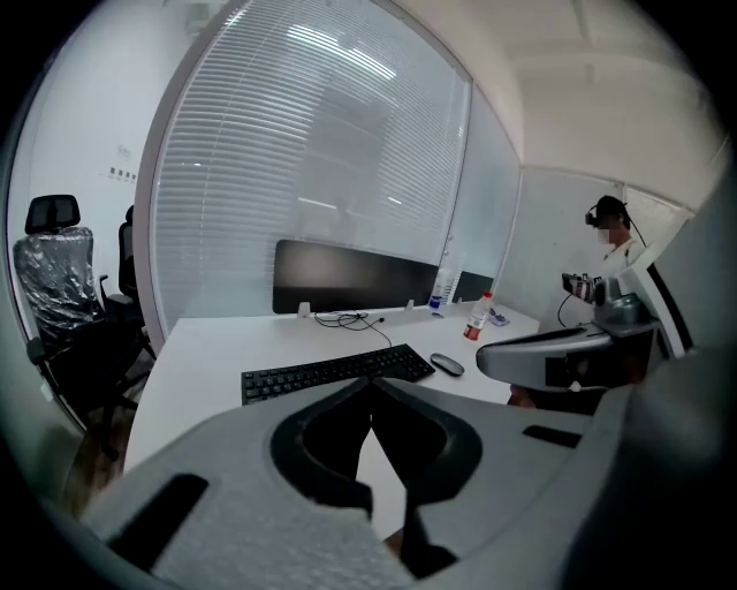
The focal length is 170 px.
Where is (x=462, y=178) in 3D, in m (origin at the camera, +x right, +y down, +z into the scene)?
(0.556, -0.693, 0.845)

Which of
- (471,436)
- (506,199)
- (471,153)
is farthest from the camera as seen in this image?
(506,199)

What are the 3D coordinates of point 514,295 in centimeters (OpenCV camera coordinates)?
(160.6, 1.2, 159.0)

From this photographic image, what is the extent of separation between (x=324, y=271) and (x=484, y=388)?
23.94 inches

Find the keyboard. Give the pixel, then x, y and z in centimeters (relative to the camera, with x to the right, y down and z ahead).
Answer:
(335, 372), at (-7.1, 16.8, 35.0)

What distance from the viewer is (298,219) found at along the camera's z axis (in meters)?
0.503

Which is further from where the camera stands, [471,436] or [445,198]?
[445,198]

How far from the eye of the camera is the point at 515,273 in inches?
62.04

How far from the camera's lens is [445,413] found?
0.203ft

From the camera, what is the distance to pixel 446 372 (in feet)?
1.487

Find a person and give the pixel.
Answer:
(610,248)

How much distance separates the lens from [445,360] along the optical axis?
1.572 feet

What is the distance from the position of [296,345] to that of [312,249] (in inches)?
11.34

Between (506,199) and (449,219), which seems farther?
(506,199)

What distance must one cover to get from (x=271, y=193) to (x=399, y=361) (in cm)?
60.4

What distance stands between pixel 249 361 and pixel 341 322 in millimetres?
336

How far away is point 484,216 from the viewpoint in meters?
1.108

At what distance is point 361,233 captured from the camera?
2.096 feet

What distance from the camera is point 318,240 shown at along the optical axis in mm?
560
